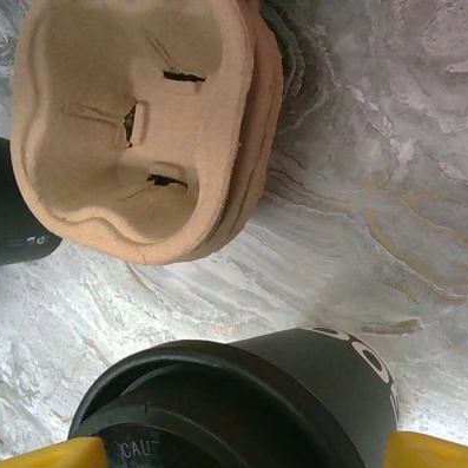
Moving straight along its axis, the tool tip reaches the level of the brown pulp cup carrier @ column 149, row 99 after 0.155 meters.
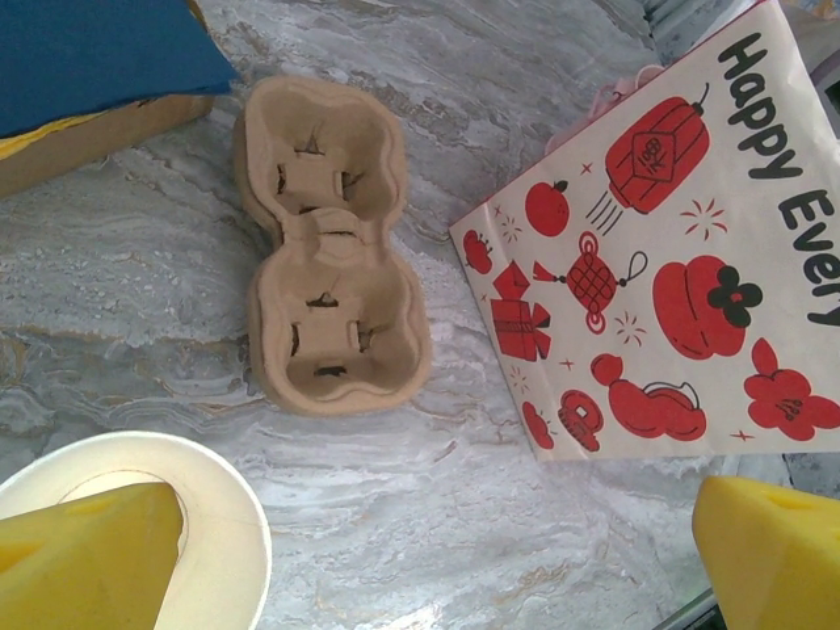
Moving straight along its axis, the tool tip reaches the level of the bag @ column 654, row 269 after 0.205 meters.
